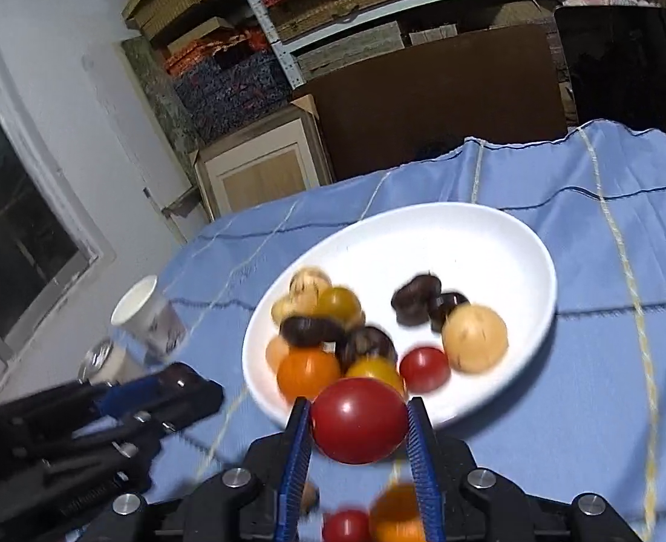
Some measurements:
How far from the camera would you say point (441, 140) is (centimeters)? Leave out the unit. 116.3
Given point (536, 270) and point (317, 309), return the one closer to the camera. point (536, 270)
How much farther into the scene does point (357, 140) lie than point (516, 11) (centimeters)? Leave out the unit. 39.6
